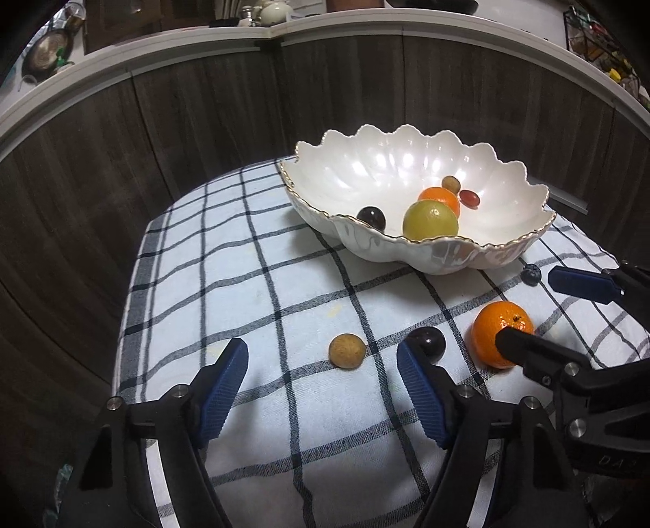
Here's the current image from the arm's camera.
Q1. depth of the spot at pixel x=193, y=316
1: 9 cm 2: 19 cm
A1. 2

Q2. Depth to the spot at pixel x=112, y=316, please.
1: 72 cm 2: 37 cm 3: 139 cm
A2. 2

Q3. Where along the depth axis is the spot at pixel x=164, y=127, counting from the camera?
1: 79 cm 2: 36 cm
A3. 2

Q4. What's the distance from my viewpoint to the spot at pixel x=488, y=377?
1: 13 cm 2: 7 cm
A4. 1

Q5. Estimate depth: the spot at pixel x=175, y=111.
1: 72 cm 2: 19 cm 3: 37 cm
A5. 3

